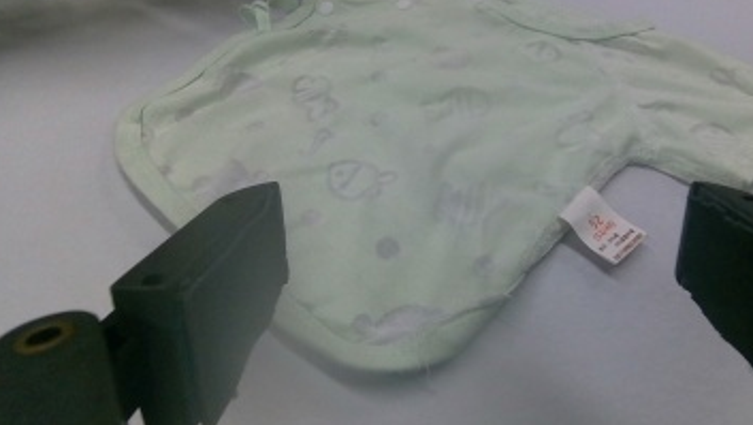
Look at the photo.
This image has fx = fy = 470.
1. For the white tag @ (609, 233) to come early in a sideways sweep across the picture, which side should the sweep start on, left or right?
right
2. If you kept only the pixel columns with index below width / 2, would the white tag @ (609, 233) still be visible?
no
